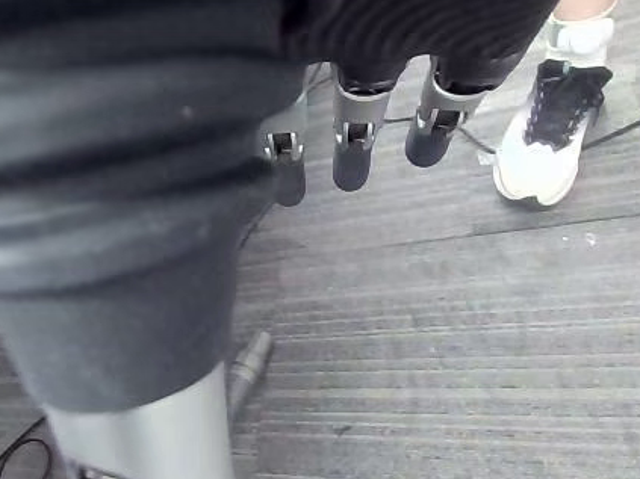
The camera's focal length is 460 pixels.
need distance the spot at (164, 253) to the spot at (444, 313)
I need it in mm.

Around 622 mm.

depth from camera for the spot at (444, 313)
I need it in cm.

Roughly 64 cm from the viewpoint.

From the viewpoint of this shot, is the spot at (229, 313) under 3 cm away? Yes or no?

No.

